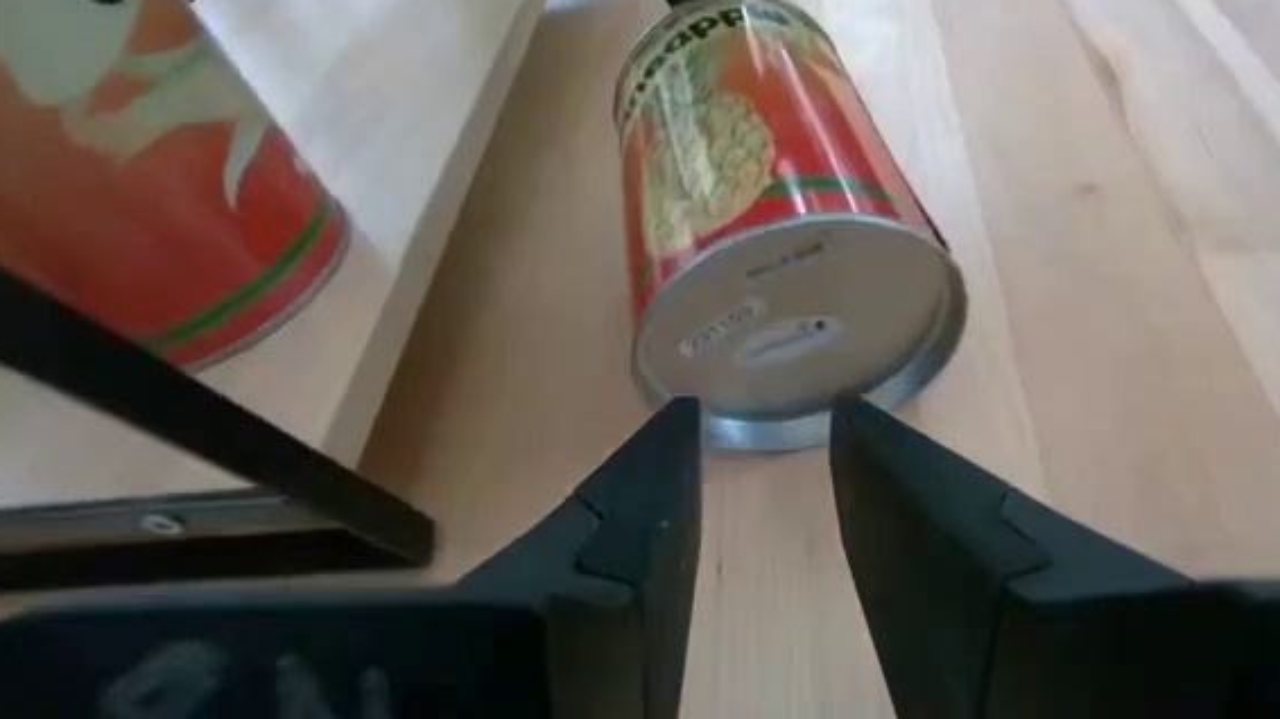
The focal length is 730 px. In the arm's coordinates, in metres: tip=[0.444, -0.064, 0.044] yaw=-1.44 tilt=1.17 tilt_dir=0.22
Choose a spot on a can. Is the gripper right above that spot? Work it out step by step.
Can: at (797, 292)
Where the gripper would land: (819, 594)
Error right in the picture ≈ 0.004 m
Error up in the picture ≈ 0.041 m
Picture right, in the arm's axes = (cos(yaw), sin(yaw)) = (cos(-1.44), sin(-1.44)) = (0.130, -0.991)
Picture up, in the arm's axes = (-sin(yaw), cos(yaw)) = (0.991, 0.130)
Move = error right × picture right + error up × picture up = 0.004 × (0.130, -0.991) + 0.041 × (0.991, 0.130) = (0.041, 0.001) m
Target = tip + move = (0.444, -0.064) + (0.041, 0.001) = (0.485, -0.063) m
Length of the move = √(0.041² + 0.001²) = 0.041 m
Lined up (within 0.02 m)? 0.041 ≥ 0.02, so no
